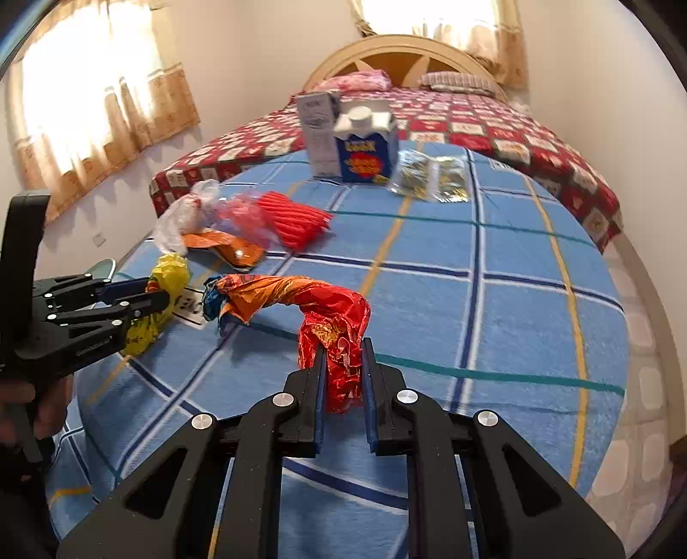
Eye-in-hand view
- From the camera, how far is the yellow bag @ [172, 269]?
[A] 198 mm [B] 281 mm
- [A] 198 mm
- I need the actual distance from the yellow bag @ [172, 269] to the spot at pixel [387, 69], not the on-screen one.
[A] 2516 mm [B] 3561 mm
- [A] 2516 mm
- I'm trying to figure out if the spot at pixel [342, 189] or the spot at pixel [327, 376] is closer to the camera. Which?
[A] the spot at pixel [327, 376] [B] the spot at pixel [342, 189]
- [A] the spot at pixel [327, 376]
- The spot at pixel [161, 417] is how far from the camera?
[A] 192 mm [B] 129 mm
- [B] 129 mm
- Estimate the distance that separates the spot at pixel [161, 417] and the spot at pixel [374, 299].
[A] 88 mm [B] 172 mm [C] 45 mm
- [B] 172 mm
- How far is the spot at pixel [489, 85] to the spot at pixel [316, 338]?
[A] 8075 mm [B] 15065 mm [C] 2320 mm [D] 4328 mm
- [C] 2320 mm
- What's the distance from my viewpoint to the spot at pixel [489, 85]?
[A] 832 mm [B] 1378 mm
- [B] 1378 mm
